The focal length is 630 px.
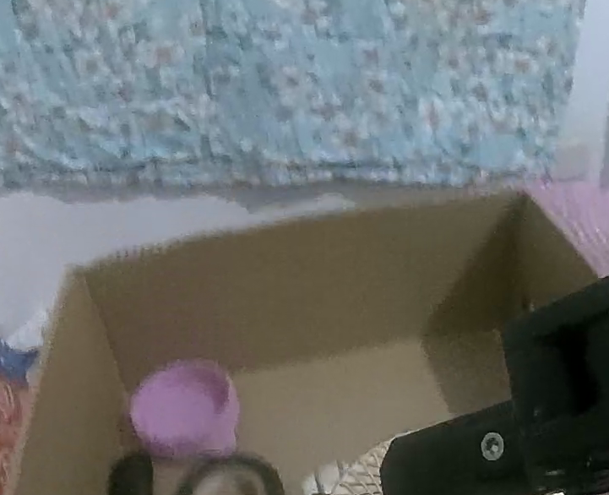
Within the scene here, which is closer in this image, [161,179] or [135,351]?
[135,351]

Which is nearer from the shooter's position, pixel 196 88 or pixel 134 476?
pixel 134 476

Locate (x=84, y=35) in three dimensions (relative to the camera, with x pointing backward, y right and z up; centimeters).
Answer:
(-91.2, -35.1, 33.2)

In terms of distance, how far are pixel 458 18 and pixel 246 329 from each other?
72.7cm

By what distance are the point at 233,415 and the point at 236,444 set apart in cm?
2.0

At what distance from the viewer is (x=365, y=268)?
419 millimetres

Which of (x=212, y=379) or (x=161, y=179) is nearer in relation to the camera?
(x=212, y=379)

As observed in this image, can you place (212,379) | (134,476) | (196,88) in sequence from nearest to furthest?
(134,476) < (212,379) < (196,88)

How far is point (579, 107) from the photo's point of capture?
1.054 metres

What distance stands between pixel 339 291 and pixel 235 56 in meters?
0.641

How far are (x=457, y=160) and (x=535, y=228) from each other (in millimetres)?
707

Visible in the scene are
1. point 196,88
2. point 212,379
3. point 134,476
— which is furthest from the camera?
point 196,88

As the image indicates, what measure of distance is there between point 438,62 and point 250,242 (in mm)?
703

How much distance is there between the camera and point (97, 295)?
402 millimetres

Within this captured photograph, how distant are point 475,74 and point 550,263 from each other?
712 mm

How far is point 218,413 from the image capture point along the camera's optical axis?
16.05 inches

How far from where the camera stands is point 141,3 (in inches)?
35.42

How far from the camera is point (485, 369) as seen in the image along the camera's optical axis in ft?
1.397

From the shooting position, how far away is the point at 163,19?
3.014 ft

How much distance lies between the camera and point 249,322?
1.405 feet

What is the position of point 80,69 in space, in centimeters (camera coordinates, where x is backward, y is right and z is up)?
(-93.9, -36.0, 28.6)

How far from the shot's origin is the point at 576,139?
3.562ft

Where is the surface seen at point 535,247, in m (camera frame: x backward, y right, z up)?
(-0.392, 0.147, 0.002)
